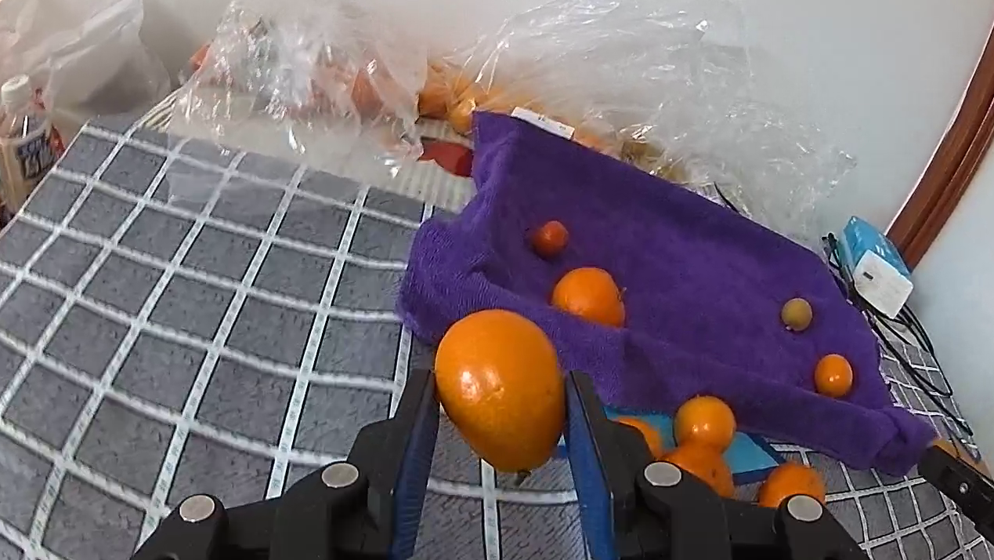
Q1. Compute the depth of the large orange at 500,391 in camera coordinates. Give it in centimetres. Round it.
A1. The large orange at 500,391 has a depth from the camera of 10cm.

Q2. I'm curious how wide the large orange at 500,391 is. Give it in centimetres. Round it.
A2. To grasp the large orange at 500,391, the gripper must open about 3cm.

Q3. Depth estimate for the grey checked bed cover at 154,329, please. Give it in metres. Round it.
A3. Measured from the camera, the grey checked bed cover at 154,329 is 0.18m away.

